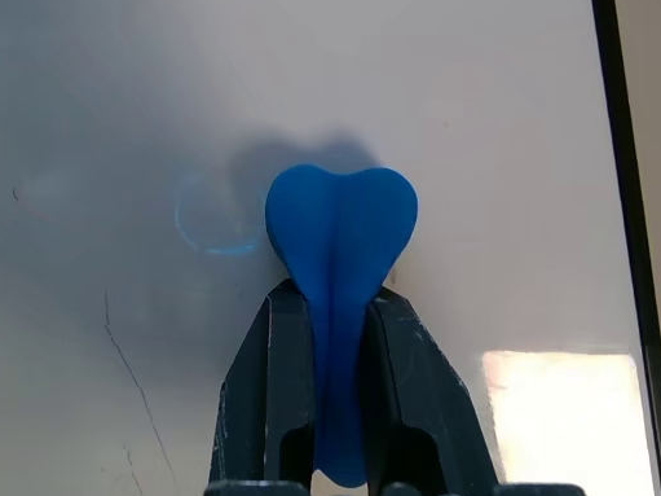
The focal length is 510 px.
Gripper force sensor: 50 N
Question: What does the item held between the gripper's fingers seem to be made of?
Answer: It seems to be made of a soft, flexible material, such as fabric or foam.

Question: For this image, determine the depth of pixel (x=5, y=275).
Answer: Around 12.1 centimeters.

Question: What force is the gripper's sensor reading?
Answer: 50 N

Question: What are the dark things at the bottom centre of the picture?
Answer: The gripper's fingers

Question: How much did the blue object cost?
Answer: I can't tell its price from the photo.

